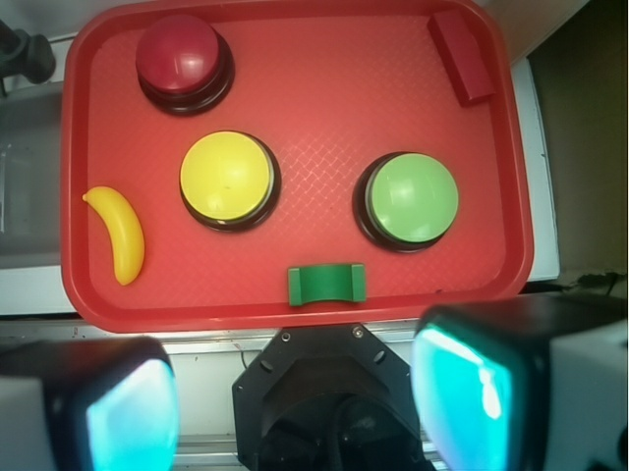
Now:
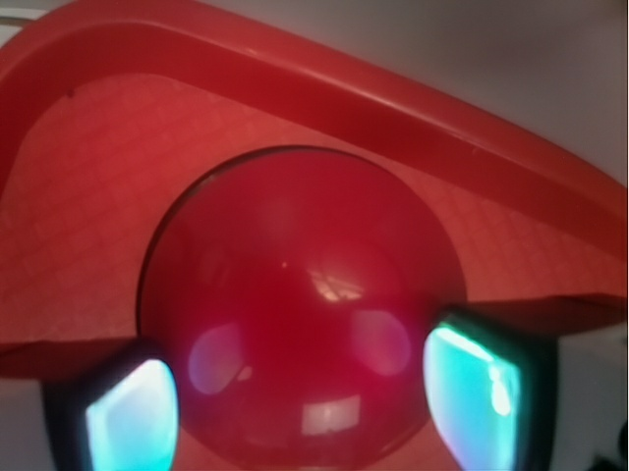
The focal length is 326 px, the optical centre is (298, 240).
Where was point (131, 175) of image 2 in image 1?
[128, 60]
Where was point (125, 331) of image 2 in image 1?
[141, 104]
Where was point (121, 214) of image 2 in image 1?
[129, 72]
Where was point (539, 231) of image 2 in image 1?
[271, 25]
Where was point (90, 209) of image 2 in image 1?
[119, 74]
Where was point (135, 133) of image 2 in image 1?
[126, 48]
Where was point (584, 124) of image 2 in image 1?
out of view
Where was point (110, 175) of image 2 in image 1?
[122, 62]
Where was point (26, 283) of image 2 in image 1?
[106, 103]
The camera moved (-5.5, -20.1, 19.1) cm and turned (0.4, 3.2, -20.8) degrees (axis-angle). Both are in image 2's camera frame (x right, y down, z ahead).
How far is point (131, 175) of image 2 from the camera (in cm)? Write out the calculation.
Match in image 1: (128, 60)
Lens distortion: too large to triangulate
Estimated depth ≈ 10.1 cm
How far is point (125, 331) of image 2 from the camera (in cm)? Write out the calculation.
Match in image 1: (141, 104)
Lens distortion: small
Without the rotation = (141, 104) rotated by (-0.4, -3.2, 20.8) degrees = (179, 52)
Disparity in y = 52 − 331 = -279 px
Pixels from centre = 52 − 240 = -188 px
Depth = (focal length × move down − pixels from centre × move ahead) ÷ disparity = (326 × (-20.1) − (-188) × 19.1) ÷ (-279) = (-6552.6 − (-3590.8)) ÷ (-279) = -2961.8 ÷ (-279) = 10.6 cm
